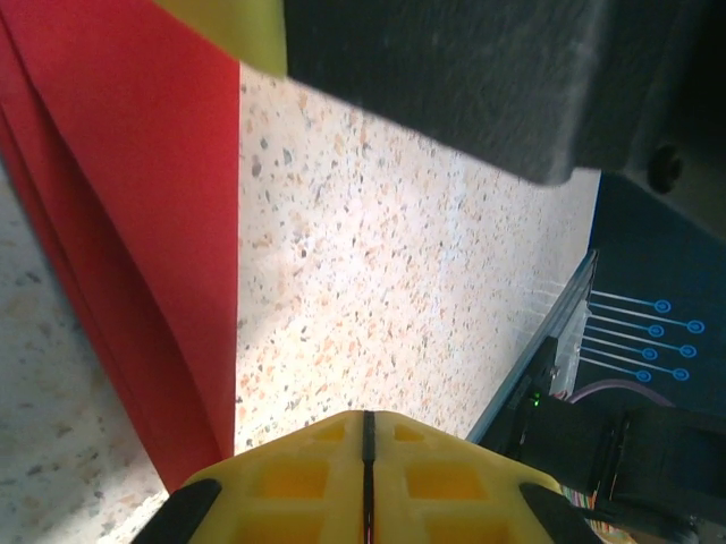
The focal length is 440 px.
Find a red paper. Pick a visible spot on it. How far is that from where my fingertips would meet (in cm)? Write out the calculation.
Where the fingertips would meet: pixel (368, 433), depth ≈ 9.3 cm
Red paper: pixel (119, 133), depth ≈ 7.3 cm
Forward = object depth − fingertip depth = 7.3 − 9.3 = -2.0 cm
Right of the fingertips ≈ -4.2 cm
Down from the fingertips ≈ -5.7 cm
Distance = √(forward² + right² + down²) = √((-2.0)² + (-4.2)² + (-5.7)²) = 7.4 cm
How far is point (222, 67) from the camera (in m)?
0.08
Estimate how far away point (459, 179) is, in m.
0.19
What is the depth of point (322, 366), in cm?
13.6
